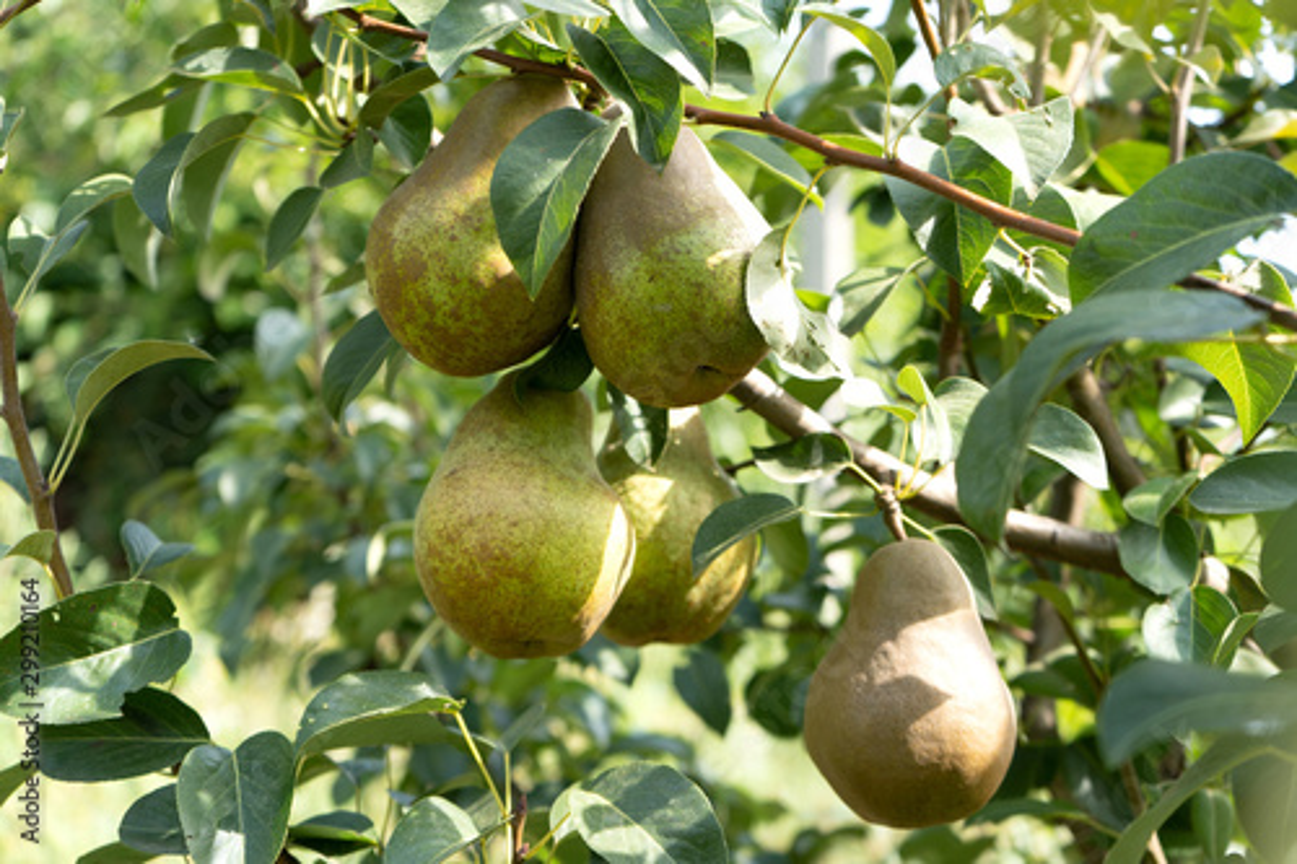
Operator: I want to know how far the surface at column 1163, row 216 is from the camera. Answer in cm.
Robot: Looks like 57.2 centimetres.
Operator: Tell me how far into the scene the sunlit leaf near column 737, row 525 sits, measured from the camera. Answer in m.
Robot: Roughly 0.702 metres.
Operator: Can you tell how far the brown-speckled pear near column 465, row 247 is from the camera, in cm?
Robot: It's roughly 66.7 centimetres from the lens.
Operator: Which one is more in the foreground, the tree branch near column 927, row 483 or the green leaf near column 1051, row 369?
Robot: It's the green leaf.
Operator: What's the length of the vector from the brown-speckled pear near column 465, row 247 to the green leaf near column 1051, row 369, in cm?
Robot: Straight line: 23.9 centimetres.
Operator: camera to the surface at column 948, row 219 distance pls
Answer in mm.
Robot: It's 680 millimetres away.
